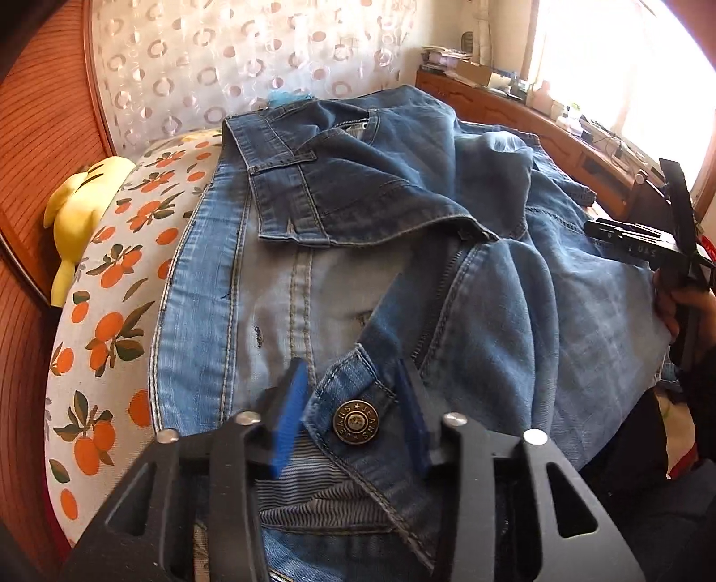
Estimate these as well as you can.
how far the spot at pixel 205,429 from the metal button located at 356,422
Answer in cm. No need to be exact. 7 centimeters
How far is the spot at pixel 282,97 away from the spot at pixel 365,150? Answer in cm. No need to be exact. 186 centimeters
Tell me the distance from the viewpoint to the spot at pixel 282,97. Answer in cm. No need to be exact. 148 centimeters
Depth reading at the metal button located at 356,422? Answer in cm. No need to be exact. 11 centimeters
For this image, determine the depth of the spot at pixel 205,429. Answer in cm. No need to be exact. 10 centimeters
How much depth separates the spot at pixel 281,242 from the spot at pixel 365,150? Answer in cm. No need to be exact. 3 centimeters
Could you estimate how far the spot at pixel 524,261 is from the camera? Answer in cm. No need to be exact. 14 centimeters
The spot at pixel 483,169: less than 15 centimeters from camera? no
